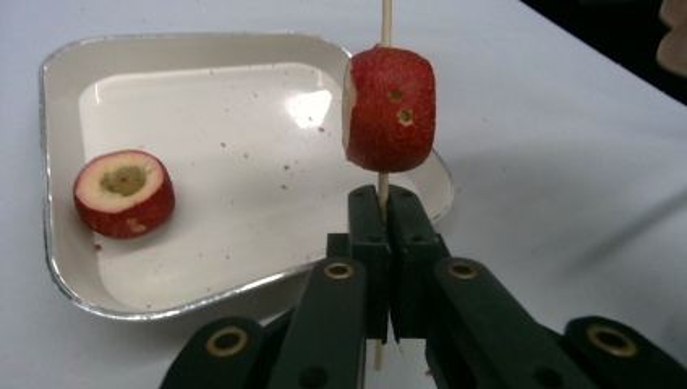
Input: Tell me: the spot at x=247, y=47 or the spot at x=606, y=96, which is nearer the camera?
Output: spot at x=247, y=47
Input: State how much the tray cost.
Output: The photo can't show what the tray cost.
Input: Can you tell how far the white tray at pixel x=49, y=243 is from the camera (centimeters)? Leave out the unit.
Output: 10.1
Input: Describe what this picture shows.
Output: A black gripper holds a thin wooden stick with a red fruit-like piece on it, beside a white tray with a silvery rim that holds another red piece with a hollow center.
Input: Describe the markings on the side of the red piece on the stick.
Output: small brownish spots
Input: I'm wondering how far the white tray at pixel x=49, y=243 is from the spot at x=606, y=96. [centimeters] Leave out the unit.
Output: 39.1
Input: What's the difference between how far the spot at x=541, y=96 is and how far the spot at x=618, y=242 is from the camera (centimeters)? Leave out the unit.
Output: 9.3
